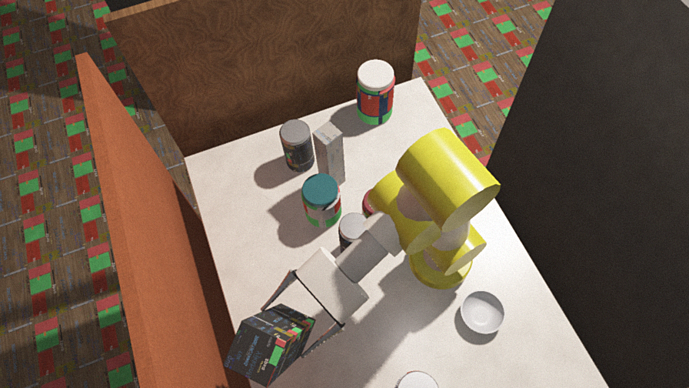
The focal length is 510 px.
So how far away from us is the can at (297, 145) in this picture?
A) 107 cm
B) 505 cm
C) 1098 cm
D) 232 cm
Answer: A
So how far away from us is the bowl at (483, 311) in this picture?
A) 100 cm
B) 47 cm
Answer: A
So how far away from us is the surface at (437, 275) in this picture?
A) 54 cm
B) 101 cm
Answer: B
So how far away from us is the surface at (28, 170) in this picture?
A) 210 cm
B) 96 cm
C) 142 cm
Answer: A
So how far away from us is the box at (268, 343) in this picture?
A) 130 cm
B) 71 cm
Answer: B
So how far away from us is the surface at (488, 216) in this picture?
A) 240 cm
B) 110 cm
Answer: B
